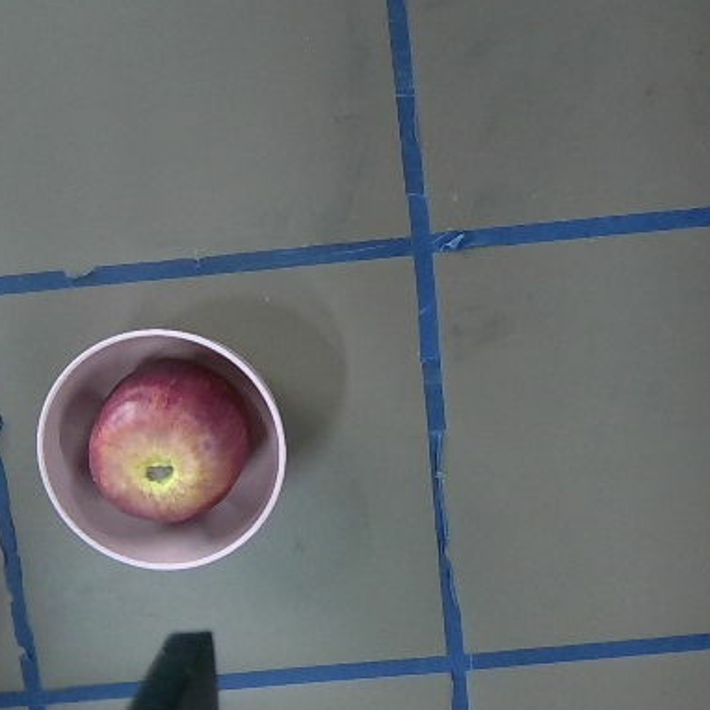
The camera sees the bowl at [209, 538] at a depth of 17 inches.
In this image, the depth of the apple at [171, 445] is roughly 16 inches.
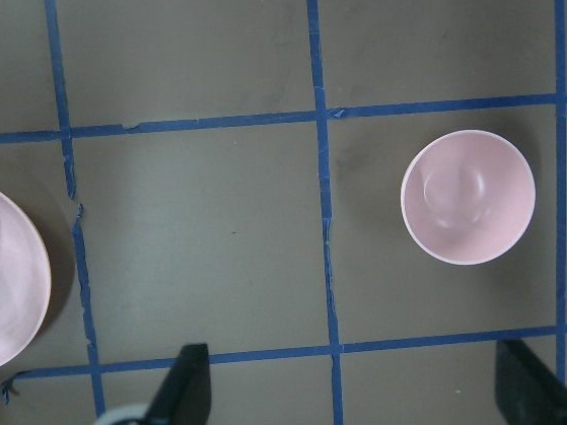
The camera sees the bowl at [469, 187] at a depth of 18 inches.
